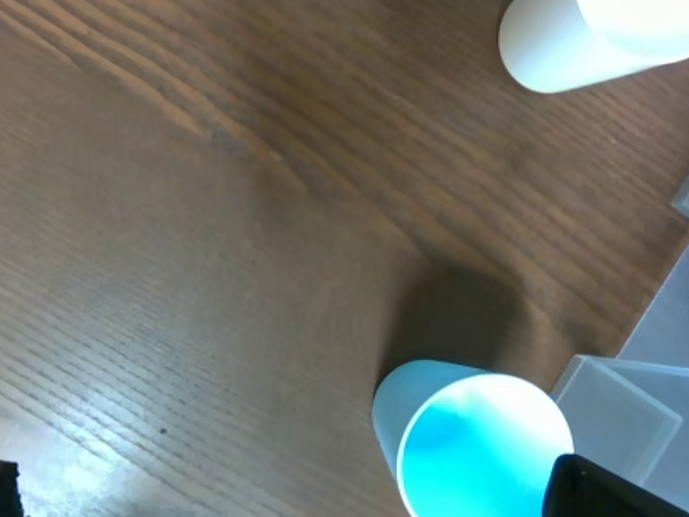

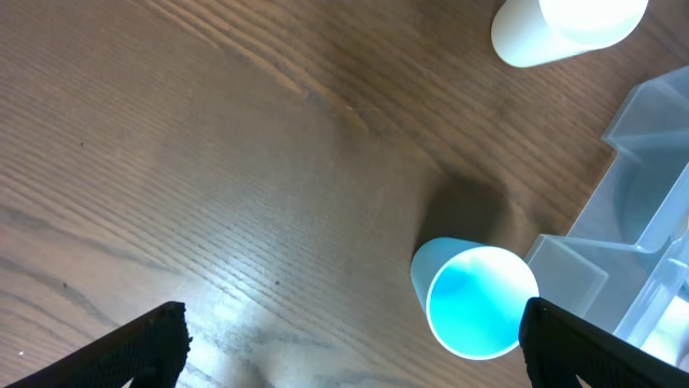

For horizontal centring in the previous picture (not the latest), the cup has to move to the left.
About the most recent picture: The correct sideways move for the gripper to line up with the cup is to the right.
